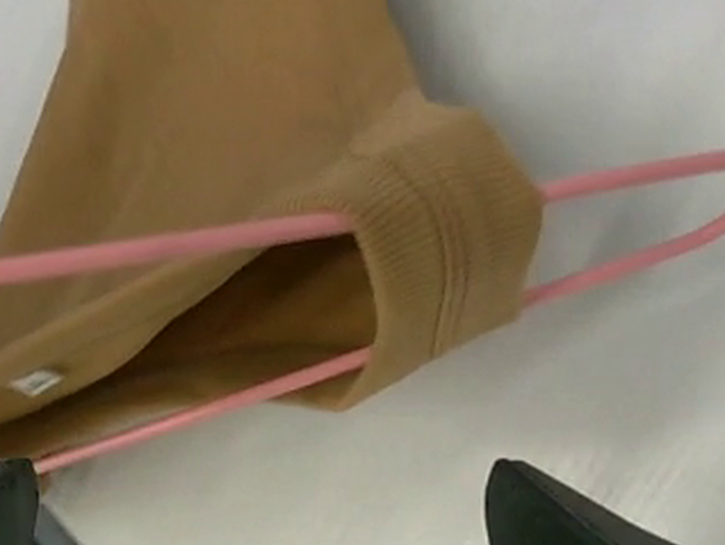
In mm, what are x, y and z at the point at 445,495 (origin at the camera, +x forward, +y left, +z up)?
(281, -26, -71)

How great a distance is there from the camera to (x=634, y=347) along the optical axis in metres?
0.261

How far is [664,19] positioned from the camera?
11.13 inches

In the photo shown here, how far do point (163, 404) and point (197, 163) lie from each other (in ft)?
0.376

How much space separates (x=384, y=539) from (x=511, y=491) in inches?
6.43

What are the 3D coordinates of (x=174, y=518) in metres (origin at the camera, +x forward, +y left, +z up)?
(0.343, 0.075, -0.098)

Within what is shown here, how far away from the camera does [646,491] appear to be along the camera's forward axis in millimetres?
248

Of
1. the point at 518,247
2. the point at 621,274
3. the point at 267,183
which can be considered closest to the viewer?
the point at 518,247

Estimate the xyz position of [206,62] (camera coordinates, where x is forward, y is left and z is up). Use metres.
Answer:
(0.361, 0.063, 0.083)

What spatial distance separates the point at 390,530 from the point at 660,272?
0.377ft

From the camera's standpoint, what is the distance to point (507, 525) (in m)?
0.138

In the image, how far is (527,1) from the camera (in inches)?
12.26

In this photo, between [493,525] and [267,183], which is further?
[267,183]

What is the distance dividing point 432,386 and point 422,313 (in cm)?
8.6

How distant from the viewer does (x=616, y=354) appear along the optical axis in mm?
264

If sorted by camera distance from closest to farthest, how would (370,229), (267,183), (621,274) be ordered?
1. (370,229)
2. (621,274)
3. (267,183)

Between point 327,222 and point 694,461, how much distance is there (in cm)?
12.3

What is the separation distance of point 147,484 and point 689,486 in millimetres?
211

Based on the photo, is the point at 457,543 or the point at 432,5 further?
the point at 432,5

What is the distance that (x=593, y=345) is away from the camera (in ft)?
0.878

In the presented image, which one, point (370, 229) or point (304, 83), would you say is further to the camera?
point (304, 83)

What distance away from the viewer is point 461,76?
0.318 meters

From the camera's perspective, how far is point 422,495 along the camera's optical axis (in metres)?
0.286
